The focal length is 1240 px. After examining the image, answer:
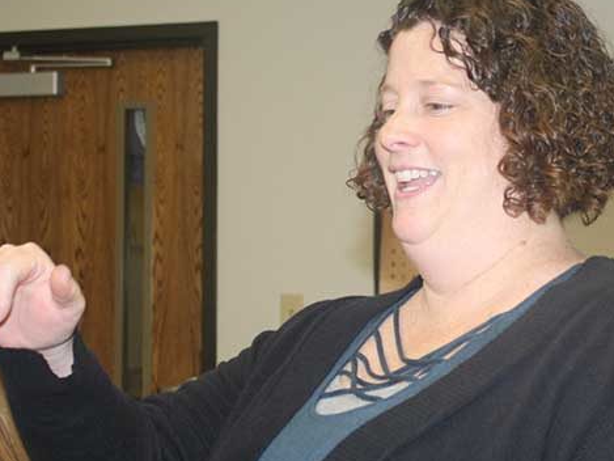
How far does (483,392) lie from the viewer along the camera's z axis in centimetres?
105

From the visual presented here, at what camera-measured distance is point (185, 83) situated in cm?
466

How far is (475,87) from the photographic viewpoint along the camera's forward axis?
1.21m

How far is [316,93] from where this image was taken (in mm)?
4477

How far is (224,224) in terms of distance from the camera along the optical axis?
4544mm

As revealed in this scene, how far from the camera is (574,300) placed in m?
1.09

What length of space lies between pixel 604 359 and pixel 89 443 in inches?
20.8

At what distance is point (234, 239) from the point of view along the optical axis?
4.53 meters

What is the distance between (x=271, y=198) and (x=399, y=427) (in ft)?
11.3

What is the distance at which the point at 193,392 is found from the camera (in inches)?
55.6

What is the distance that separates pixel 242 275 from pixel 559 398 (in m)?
3.54

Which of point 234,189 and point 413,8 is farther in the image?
point 234,189

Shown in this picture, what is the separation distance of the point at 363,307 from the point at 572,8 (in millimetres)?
384

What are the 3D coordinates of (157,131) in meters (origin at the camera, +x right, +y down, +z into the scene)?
(-0.56, -0.37, 4.68)

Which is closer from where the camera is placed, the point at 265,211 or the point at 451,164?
the point at 451,164

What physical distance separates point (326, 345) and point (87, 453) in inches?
10.6

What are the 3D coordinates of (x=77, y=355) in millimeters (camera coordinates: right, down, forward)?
(-225, 123, 1221)

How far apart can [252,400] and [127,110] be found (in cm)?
351

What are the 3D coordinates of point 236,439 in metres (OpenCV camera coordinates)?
(-0.07, 0.21, 1.25)

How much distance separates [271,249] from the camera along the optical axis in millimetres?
4495

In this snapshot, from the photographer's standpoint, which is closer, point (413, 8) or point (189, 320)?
point (413, 8)
